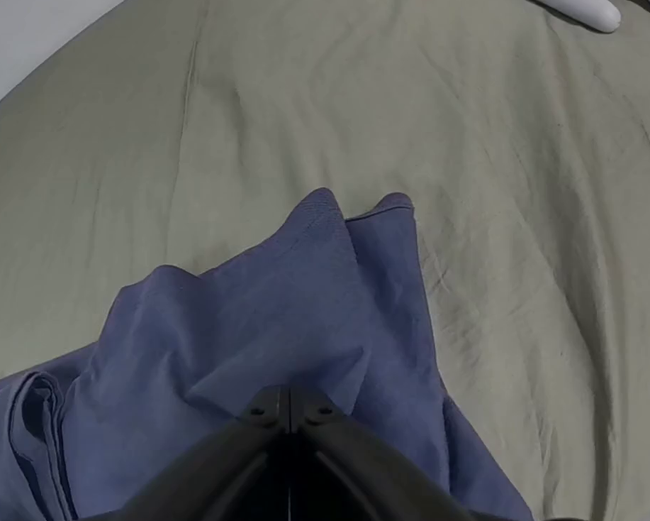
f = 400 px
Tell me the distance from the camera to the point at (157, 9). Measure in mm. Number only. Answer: 594
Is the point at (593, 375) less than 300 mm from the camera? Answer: yes
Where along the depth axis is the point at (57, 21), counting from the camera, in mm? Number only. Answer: 761
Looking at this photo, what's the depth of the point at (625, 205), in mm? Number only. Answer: 176
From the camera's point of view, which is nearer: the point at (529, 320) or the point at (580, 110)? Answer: point at (529, 320)
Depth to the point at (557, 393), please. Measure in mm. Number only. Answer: 151
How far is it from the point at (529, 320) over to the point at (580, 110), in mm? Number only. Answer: 145
